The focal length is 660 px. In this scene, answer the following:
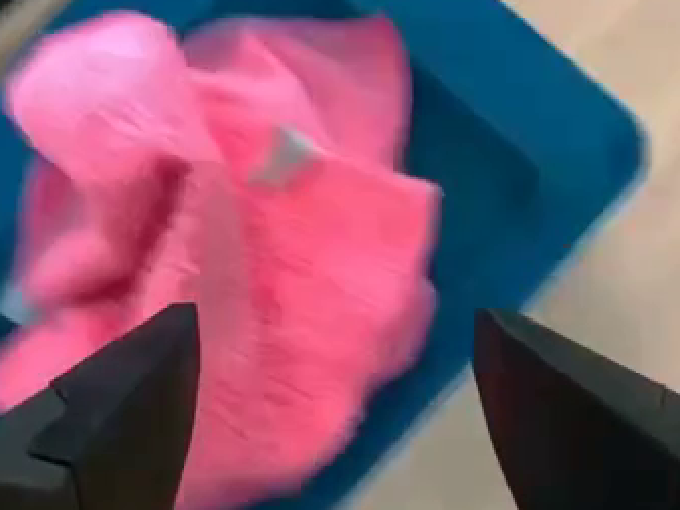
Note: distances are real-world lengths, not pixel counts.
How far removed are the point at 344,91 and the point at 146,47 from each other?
88 millimetres

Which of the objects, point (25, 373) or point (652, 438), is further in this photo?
point (25, 373)

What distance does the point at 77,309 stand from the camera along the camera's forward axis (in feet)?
0.717

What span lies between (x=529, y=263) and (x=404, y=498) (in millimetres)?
114

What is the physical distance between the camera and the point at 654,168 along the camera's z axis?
0.961ft

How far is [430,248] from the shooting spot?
11.25 inches

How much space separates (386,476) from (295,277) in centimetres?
12.0

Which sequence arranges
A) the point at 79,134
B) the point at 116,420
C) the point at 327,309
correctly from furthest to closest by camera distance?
the point at 327,309
the point at 79,134
the point at 116,420

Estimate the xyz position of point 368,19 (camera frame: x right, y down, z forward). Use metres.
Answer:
(0.012, -0.100, 0.273)

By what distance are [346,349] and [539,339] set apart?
5.10 inches

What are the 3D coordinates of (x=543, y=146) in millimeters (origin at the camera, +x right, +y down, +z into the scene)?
(83, -45, 273)

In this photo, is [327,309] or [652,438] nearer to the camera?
[652,438]

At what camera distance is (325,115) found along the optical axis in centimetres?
24.5

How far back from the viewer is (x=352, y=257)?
0.725 ft

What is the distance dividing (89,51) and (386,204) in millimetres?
109

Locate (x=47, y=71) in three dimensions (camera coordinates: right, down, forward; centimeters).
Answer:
(-8.9, -5.6, 19.0)

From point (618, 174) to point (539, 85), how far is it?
43 millimetres

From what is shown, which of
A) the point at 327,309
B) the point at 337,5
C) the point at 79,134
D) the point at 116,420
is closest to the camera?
the point at 116,420

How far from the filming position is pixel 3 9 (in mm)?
278

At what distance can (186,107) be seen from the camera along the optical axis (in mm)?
191

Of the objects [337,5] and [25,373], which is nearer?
[25,373]

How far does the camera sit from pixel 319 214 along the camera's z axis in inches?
8.58

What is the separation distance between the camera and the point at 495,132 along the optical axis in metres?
0.289
